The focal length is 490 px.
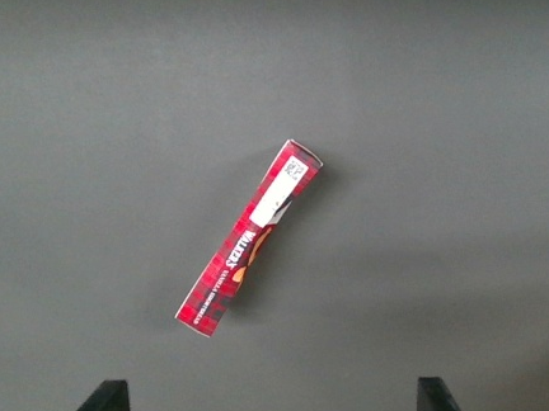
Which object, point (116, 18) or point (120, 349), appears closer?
point (116, 18)

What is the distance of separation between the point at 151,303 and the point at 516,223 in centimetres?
44.4

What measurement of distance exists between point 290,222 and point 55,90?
11.91 inches

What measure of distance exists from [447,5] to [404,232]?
10.07 inches

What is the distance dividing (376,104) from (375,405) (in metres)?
0.37

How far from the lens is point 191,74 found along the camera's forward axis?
0.56 meters

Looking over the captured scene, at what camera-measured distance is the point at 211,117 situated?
566 mm

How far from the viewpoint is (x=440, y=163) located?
0.56 metres

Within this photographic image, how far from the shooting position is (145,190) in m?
0.58

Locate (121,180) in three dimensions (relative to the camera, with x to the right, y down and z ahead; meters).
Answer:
(-0.175, -0.028, 0.582)

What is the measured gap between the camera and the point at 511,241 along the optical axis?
0.56m

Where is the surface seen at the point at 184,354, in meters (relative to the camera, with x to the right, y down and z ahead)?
(-0.109, 0.183, 0.607)

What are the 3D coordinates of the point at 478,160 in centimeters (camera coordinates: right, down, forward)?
(23.4, -5.2, 55.5)

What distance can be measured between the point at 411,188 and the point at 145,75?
32.6 centimetres

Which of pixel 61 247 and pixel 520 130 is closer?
pixel 520 130

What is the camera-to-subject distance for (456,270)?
574mm

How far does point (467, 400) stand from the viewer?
0.60 m

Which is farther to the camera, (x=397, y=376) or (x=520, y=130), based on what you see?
(x=397, y=376)

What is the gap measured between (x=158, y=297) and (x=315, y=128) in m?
0.27

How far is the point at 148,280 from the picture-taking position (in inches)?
23.50

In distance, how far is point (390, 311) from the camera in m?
0.59
